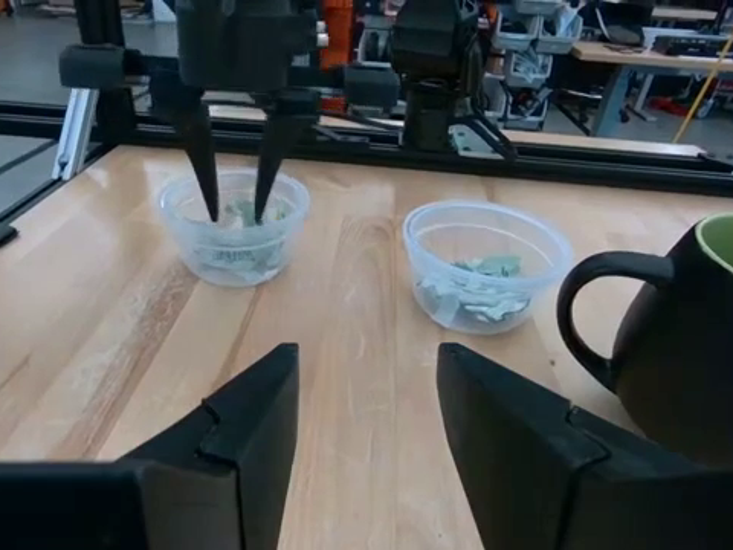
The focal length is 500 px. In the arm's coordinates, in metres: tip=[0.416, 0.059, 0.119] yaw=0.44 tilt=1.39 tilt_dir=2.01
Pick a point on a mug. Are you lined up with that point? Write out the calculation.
Mug: at (701, 372)
Going straight down, the gripper lands: below the image
Error right in the image ≈ 0.150 m
Error up in the image ≈ 0.071 m
Image right, in the arm's axes = (cos(yaw), sin(yaw)) = (cos(0.44), sin(0.44)) = (0.905, 0.426)
Image up, in the arm's axes = (-sin(yaw), cos(yaw)) = (-0.426, 0.905)
Move = error right × image right + error up × image up = 0.150 × (0.905, 0.426) + 0.071 × (-0.426, 0.905) = (0.106, 0.128) m
New position = tip + move = (0.416, 0.059) + (0.106, 0.128) = (0.522, 0.187) m
Length of the move = √(0.106² + 0.128²) = 0.166 m
Lined up (within 0.02 m)? 0.166 ≥ 0.02, so no
